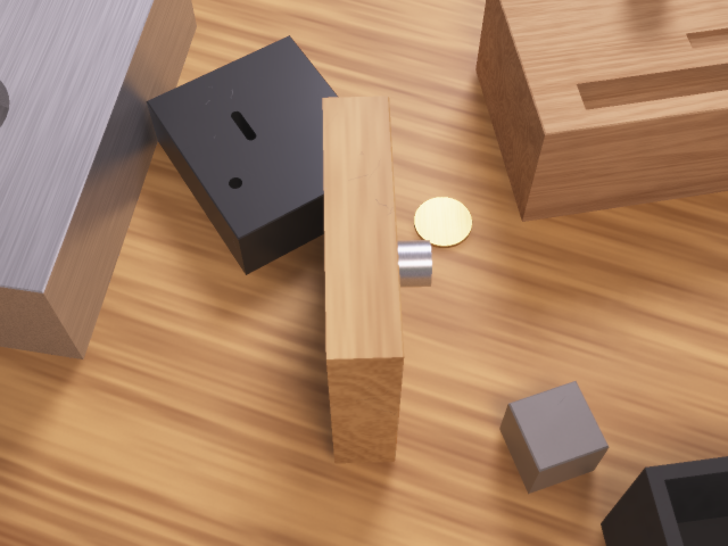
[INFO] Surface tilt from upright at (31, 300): 0°
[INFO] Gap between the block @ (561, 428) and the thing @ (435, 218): 8.2 centimetres
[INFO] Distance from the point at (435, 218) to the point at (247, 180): 8.2 centimetres
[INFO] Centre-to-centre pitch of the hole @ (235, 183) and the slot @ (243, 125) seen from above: 2.9 centimetres
